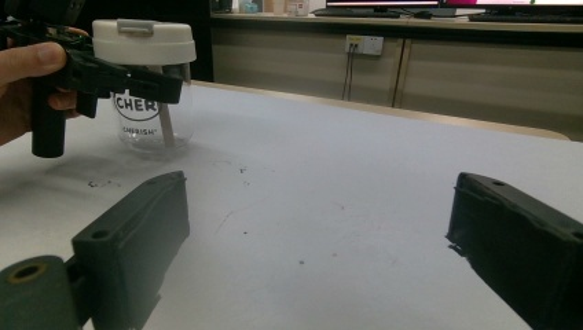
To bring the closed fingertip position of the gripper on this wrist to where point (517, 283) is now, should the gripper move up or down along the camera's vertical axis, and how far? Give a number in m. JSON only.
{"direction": "down", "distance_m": 0.022}

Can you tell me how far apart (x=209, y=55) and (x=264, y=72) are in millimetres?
310

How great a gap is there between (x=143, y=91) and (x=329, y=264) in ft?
0.65

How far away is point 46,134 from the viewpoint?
0.26 meters

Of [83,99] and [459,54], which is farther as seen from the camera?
[459,54]

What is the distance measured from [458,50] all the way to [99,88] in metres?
1.45

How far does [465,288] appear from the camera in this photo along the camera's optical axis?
16.8 cm

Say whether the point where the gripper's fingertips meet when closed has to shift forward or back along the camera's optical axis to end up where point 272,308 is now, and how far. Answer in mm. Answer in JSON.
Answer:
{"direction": "forward", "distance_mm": 45}

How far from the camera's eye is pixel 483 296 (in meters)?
0.16

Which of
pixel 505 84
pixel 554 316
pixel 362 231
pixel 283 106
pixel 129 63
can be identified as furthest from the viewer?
pixel 505 84

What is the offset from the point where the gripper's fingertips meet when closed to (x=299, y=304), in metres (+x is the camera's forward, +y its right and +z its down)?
(0.047, -0.005, 0.068)

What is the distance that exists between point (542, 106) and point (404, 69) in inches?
23.71

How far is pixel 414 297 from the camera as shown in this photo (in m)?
0.16

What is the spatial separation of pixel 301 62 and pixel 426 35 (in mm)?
592

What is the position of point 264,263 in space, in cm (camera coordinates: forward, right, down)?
(18.4, -1.6, 6.1)

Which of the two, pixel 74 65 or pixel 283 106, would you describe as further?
pixel 283 106

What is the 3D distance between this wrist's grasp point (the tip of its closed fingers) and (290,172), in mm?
168

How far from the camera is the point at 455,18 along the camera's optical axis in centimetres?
130.1

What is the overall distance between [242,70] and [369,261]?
162.0 cm

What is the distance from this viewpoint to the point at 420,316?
15.3 centimetres

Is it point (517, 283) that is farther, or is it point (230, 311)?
point (230, 311)

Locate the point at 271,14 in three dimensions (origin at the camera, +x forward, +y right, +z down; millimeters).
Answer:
(1583, -104, -798)

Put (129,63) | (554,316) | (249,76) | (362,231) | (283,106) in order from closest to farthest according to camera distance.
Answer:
(554,316) → (362,231) → (129,63) → (283,106) → (249,76)

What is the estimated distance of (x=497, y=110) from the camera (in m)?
1.36

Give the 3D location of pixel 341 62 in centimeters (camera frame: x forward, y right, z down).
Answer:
(148.0, 25.1, -50.6)

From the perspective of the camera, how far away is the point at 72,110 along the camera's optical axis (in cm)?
28.1

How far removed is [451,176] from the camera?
274mm
